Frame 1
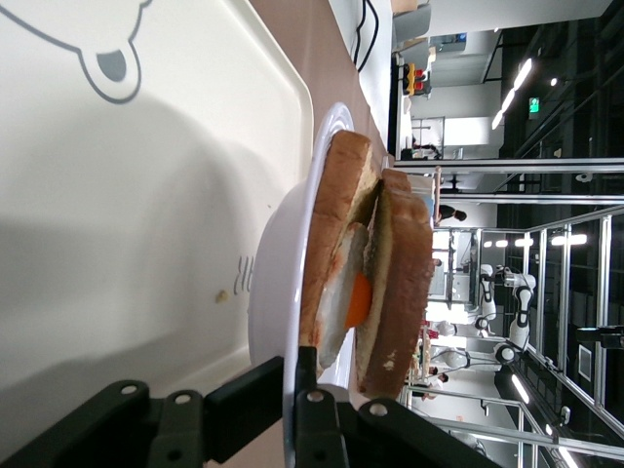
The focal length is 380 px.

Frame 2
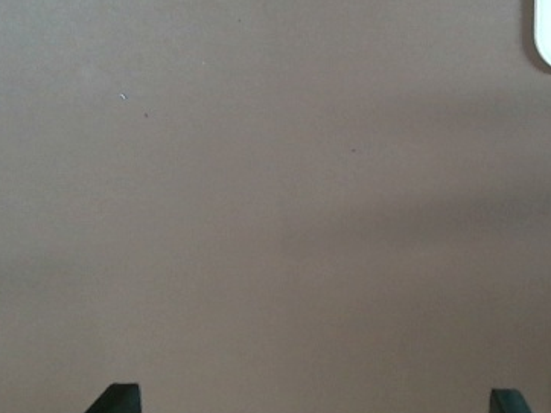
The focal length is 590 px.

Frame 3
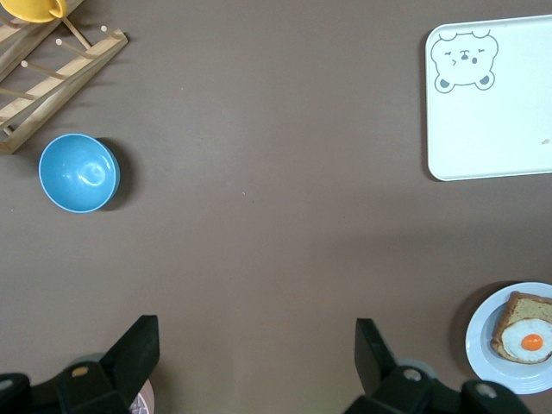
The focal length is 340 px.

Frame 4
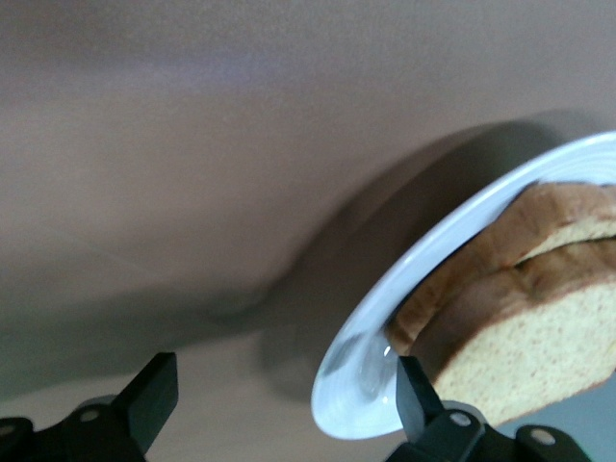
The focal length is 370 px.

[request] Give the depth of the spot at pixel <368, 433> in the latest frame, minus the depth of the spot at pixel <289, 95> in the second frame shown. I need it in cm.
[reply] -25.3
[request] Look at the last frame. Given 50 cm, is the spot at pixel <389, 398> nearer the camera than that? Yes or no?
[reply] yes
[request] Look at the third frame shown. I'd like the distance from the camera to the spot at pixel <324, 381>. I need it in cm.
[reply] 66.6
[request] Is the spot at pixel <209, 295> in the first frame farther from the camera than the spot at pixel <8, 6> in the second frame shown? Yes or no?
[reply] no
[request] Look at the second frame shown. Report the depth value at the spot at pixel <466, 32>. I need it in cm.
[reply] 46.9
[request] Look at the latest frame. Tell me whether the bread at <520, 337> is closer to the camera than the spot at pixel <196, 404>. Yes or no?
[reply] yes
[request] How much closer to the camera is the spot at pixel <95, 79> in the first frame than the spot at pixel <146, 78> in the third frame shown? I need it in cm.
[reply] 43.8
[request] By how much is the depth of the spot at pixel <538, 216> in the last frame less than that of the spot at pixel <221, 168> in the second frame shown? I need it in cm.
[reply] 36.4
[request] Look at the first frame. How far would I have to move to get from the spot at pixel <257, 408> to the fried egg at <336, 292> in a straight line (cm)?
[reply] 7.2
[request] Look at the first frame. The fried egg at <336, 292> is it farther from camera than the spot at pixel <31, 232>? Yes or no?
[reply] yes
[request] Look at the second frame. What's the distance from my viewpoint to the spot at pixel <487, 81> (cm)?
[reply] 47.8
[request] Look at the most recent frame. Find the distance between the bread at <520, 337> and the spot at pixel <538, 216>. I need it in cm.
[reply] 4.9
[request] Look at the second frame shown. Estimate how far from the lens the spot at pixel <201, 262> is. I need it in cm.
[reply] 52.1
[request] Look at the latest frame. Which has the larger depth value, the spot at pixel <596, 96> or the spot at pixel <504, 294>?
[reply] spot at pixel <596, 96>
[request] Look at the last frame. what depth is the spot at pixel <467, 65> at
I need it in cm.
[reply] 13.3
